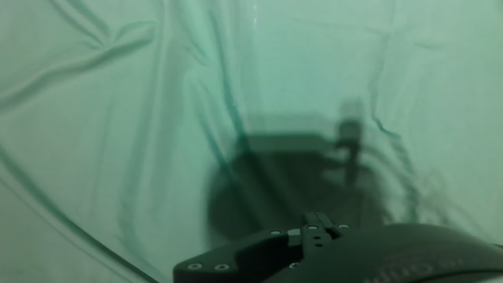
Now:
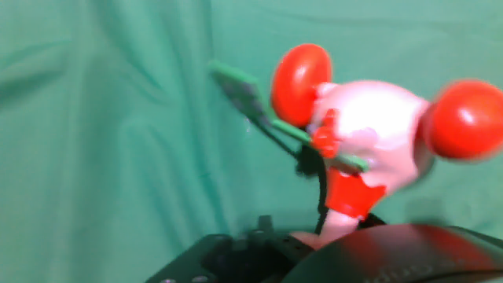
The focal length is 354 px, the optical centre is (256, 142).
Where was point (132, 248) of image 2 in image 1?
[187, 142]
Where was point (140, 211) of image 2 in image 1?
[192, 124]
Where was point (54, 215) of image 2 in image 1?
[146, 121]
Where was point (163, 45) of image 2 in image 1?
[209, 30]
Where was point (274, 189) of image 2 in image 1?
[265, 120]
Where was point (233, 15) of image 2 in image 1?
[251, 14]
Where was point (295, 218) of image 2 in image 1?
[274, 136]
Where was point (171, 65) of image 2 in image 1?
[213, 43]
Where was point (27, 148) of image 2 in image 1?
[131, 83]
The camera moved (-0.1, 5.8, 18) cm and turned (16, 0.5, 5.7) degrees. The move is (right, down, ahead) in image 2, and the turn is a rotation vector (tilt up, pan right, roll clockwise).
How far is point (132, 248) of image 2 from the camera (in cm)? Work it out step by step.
Match in image 1: (187, 142)
Lens distortion: small
Corrected for the turn = (187, 142) rotated by (-16, -0.5, -5.7) degrees = (186, 251)
Disparity in x = 186 - 132 = 54 px
Pixels from centre = 186 - 256 = -70 px
Depth = (focal length * move right - pixels from centre * move ahead) / disparity = (354 * (-0.1) - (-70) * 18) / 54 = (-35.4 - (-1260)) / 54 = 1224.6 / 54 = 22.7 cm
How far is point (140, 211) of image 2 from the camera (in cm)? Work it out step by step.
Match in image 1: (192, 124)
Lens distortion: small
Corrected for the turn = (192, 124) rotated by (-16, -0.5, -5.7) degrees = (190, 231)
Disparity in x = 190 - 140 = 50 px
Pixels from centre = 190 - 256 = -66 px
Depth = (focal length * move right - pixels from centre * move ahead) / disparity = (354 * (-0.1) - (-66) * 18) / 50 = (-35.4 - (-1188)) / 50 = 1152.6 / 50 = 23.1 cm
